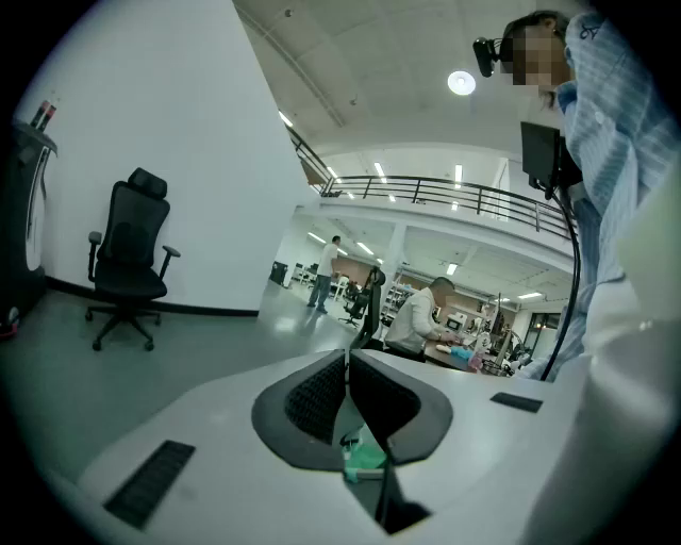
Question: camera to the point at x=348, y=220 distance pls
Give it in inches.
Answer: 163.9 in

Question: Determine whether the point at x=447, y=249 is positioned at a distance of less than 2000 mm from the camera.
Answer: no

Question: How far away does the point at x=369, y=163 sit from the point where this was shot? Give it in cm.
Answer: 535.9 cm

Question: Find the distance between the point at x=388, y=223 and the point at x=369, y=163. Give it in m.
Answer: 3.742 m

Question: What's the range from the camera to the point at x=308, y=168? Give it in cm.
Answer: 383.4 cm

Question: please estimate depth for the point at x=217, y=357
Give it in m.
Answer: 1.002 m

